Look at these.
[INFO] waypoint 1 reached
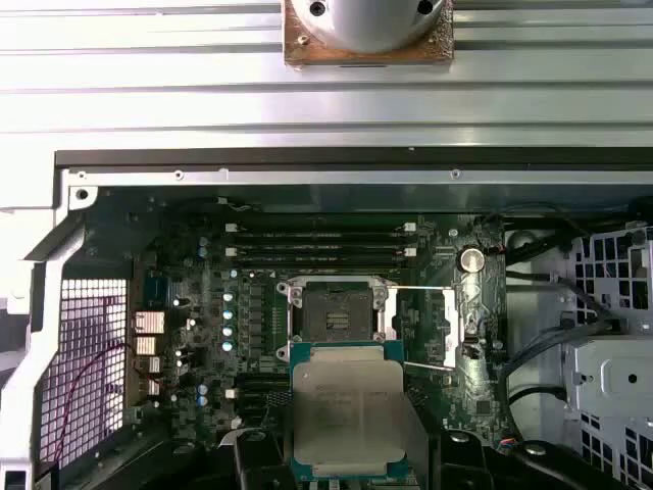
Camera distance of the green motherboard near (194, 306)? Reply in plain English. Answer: About 13.6in from the camera.
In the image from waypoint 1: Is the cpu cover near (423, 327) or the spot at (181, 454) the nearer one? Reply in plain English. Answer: Pretty sure it's the spot at (181, 454).
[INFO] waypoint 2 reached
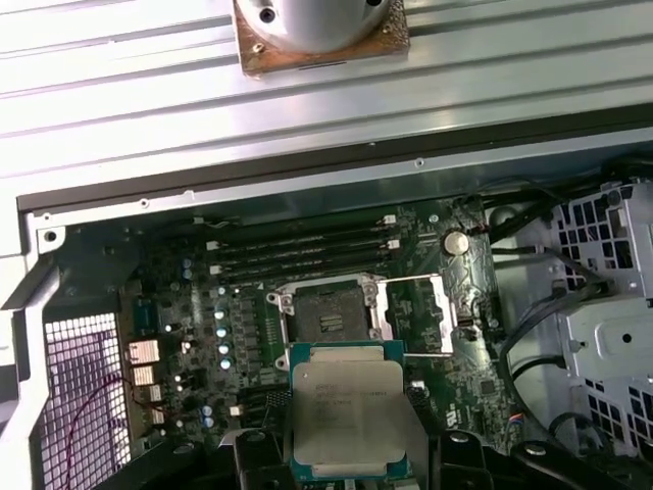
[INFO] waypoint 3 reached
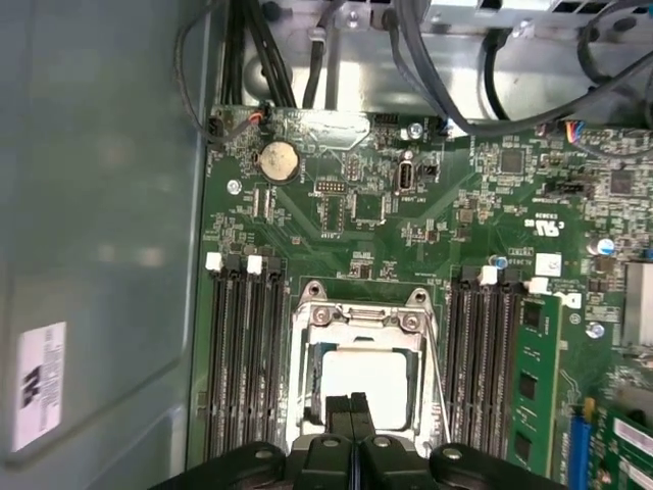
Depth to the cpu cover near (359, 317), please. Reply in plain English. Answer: Around 8.2in.
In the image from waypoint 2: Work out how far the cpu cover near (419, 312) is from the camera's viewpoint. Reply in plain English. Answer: I'd estimate 13.4in.
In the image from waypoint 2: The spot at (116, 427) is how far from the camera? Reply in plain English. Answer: About 11.4in from the camera.
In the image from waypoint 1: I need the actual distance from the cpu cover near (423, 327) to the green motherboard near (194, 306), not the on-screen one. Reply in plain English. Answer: I'd say 7.7in.
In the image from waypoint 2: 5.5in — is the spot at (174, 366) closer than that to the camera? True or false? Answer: False.
